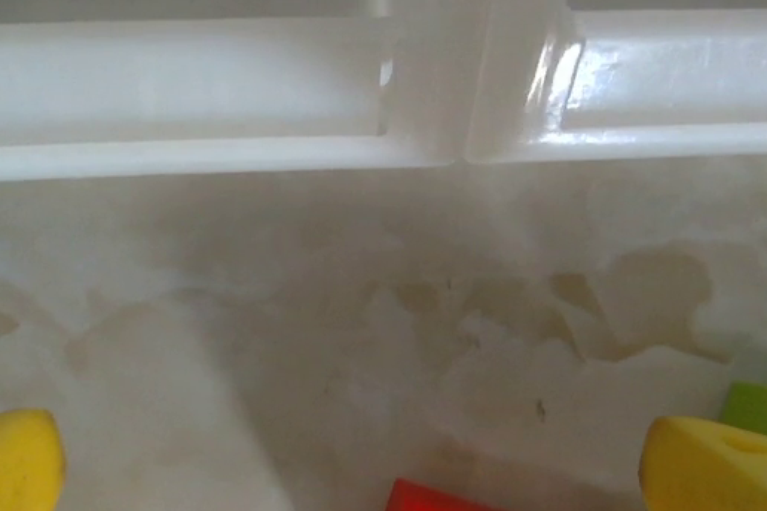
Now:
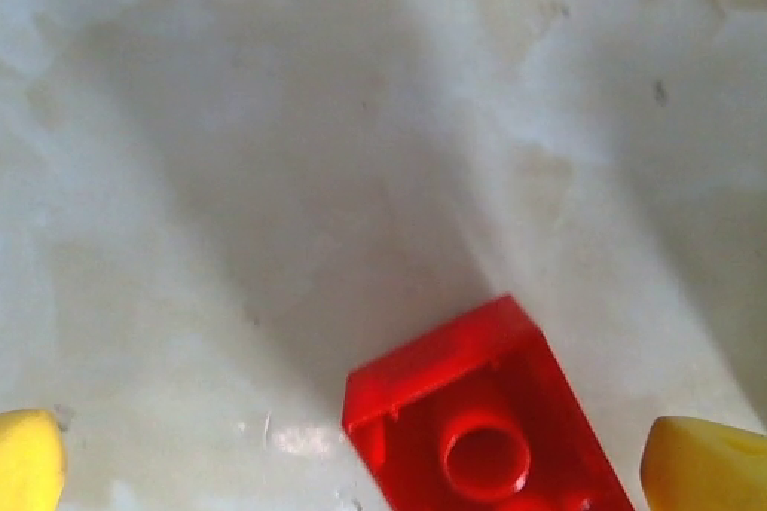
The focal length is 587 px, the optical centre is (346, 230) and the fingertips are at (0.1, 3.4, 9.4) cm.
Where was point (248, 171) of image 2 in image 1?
[229, 430]
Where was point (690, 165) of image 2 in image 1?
[561, 466]
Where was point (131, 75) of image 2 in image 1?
[152, 343]
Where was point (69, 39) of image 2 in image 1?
[111, 310]
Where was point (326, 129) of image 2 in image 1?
[295, 405]
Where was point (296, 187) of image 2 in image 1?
[264, 448]
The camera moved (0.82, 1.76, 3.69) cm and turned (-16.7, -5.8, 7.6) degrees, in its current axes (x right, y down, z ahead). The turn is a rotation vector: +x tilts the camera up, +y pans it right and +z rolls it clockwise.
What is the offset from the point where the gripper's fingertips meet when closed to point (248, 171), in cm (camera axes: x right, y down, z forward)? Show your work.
Match in image 1: (229, 430)
Lens distortion: small
With the camera's turn undone = (229, 430) rotated by (16.7, 5.8, -7.6) degrees = (309, 259)
Parallax in y = 259 - 171 = 88 px
Pixels from centre = 259 - 230 = 29 px
Depth = (focal length · move down - pixels from centre · move ahead) / parallax = (587 · 1.76 - 29 · 3.69) / 88 = (1033.12 - 107.01) / 88 = 926.11 / 88 = 10.5 cm
Right of the camera = (x - centre x) · depth / focal length = (248 - 346) · 10.5 / 587 = -1.8 cm
Down from the camera = (y - centre y) · depth / focal length = (171 - 230) · 10.5 / 587 = -1.1 cm
From the fingertips = (right, down, depth) - fingertips = (-1.8, -1.1, 10.5) - (0.1, 3.4, 9.4) = (-1.9, -4.5, 1.1) cm
Would closing now pinch that exact spot? no
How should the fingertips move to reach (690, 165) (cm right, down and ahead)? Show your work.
Match in image 1: (561, 466)
Lens distortion: small
With the camera's turn undone = (561, 466) rotated by (16.7, 5.8, -7.6) degrees = (633, 257)
Parallax in y = 257 - 165 = 92 px
Pixels from centre = 257 - 230 = 27 px
Depth = (focal length · move down - pixels from centre · move ahead) / parallax = (587 · 1.76 - 27 · 3.69) / 92 = (1033.12 - 99.63) / 92 = 933.49 / 92 = 10.1 cm
Right of the camera = (x - centre x) · depth / focal length = (690 - 346) · 10.1 / 587 = 5.9 cm
Down from the camera = (y - centre y) · depth / focal length = (165 - 230) · 10.1 / 587 = -1.1 cm
From the fingertips = (right, down, depth) - fingertips = (5.9, -1.1, 10.1) - (0.1, 3.4, 9.4) = (5.8, -4.5, 0.7) cm
Would closing now pinch that exact spot? no
